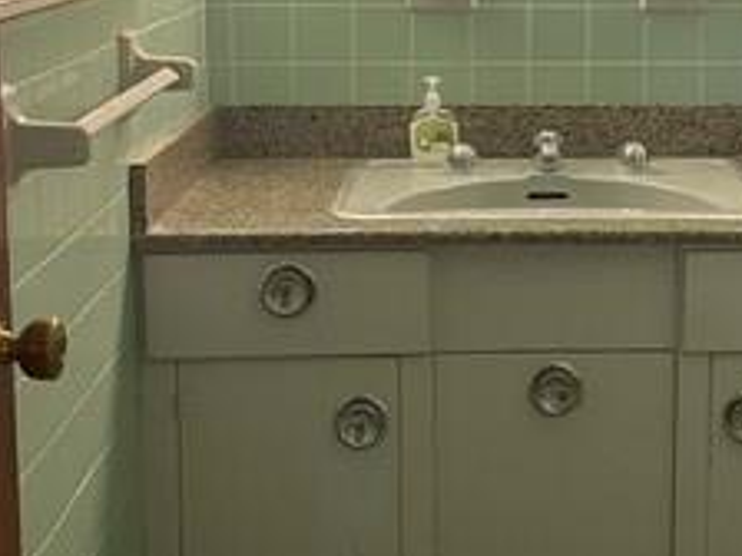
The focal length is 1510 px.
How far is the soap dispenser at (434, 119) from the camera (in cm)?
262.5
